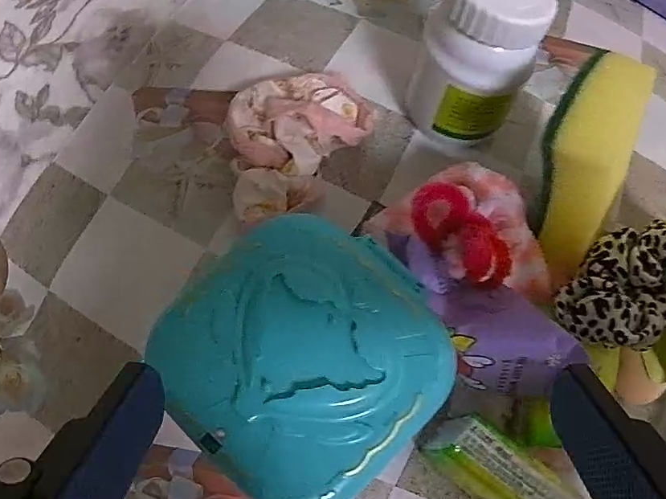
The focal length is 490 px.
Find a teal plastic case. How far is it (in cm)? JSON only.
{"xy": [299, 369], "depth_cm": 13.7}
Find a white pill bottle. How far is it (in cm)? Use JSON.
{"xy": [480, 49], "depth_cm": 20.3}
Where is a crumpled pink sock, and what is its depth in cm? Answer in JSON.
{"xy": [292, 128], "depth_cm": 23.7}
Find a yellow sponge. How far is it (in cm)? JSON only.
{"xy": [593, 145], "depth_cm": 17.1}
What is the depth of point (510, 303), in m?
0.183
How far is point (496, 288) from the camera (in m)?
0.192
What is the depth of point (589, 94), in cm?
17.6
